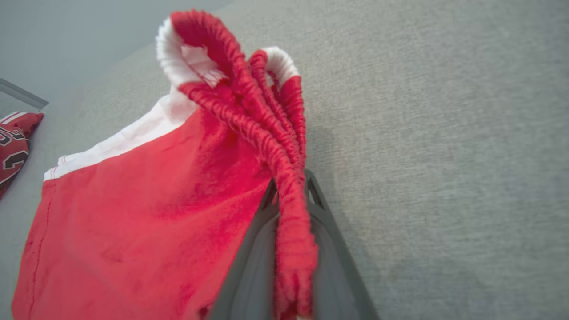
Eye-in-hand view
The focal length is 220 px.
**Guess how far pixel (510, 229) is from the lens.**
roughly 91 mm

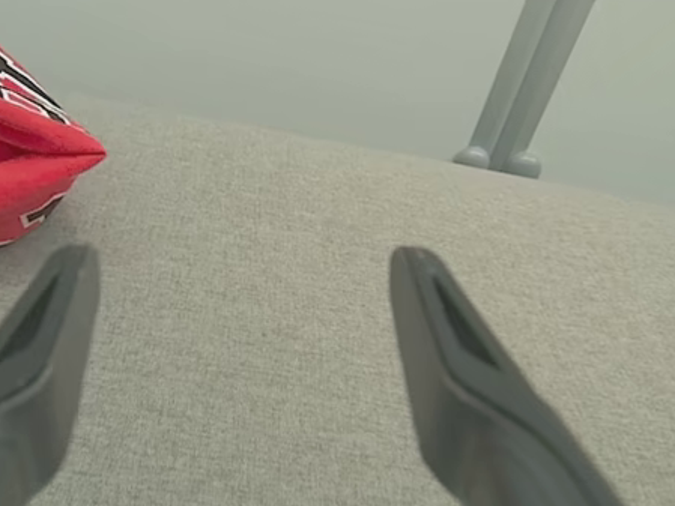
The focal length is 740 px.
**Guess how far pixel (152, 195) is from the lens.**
roughly 339 mm

